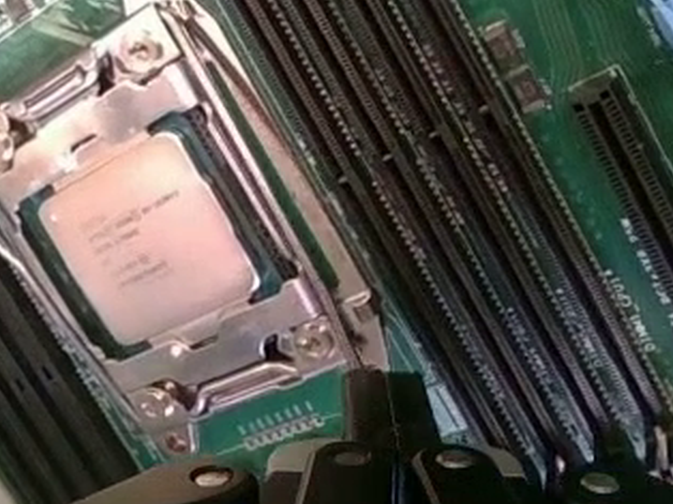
[request] Which is farther out, pixel [341, 496] or pixel [305, 357]?
[reply] Pixel [305, 357]
[request] Compare the depth of pixel [277, 155] and pixel [631, 35]; which is closer to the camera?
[reply] Pixel [631, 35]
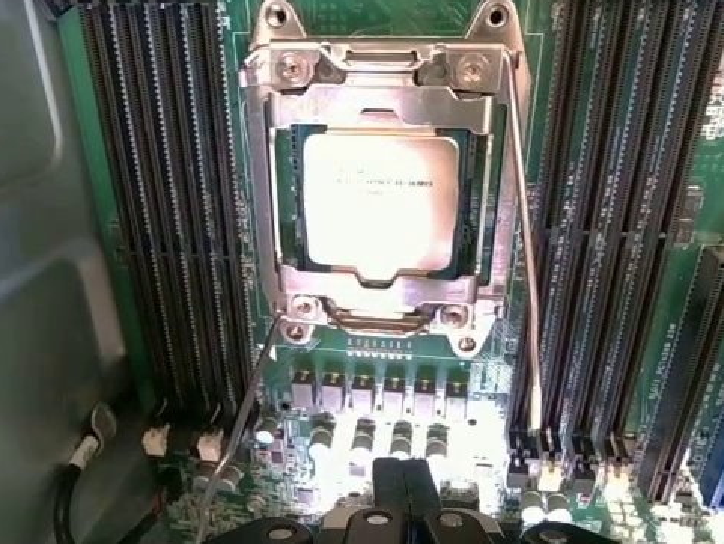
[request] Which is farther out, pixel [60, 365] or pixel [654, 29]?
[reply] Pixel [60, 365]
[request] Compare the depth of the cpu near [380, 204] and pixel [94, 255]; which is closer to the camera?
[reply] The cpu near [380, 204]
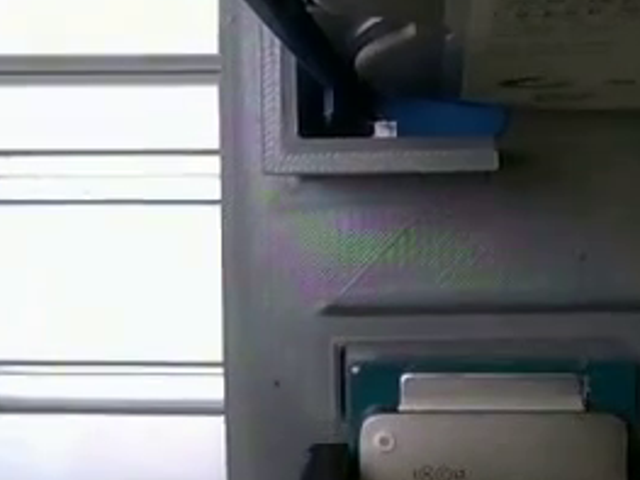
[request] Which is farther out, pixel [225, 54] or pixel [475, 386]?
[reply] Pixel [225, 54]
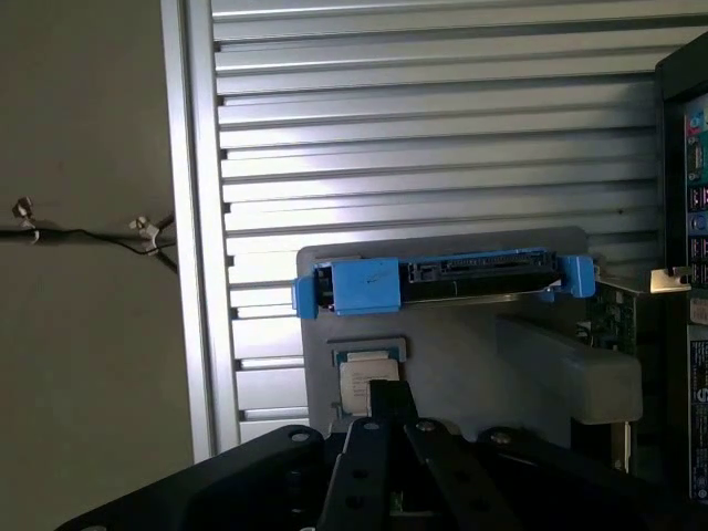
[request] Which is farther out, the drive near [443, 277] or the cpu near [355, 373]?
[reply] The cpu
